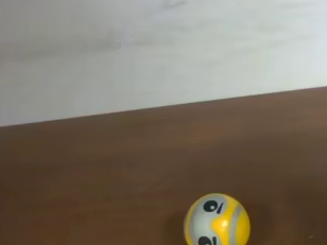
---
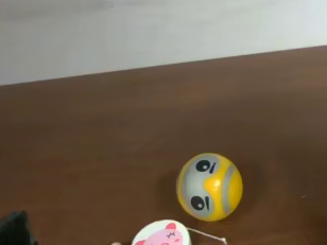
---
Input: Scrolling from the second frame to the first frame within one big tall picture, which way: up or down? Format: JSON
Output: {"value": "up"}
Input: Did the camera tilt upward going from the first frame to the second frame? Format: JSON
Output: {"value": "no"}
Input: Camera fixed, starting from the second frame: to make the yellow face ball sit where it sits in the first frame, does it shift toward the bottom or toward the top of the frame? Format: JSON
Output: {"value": "toward the bottom"}
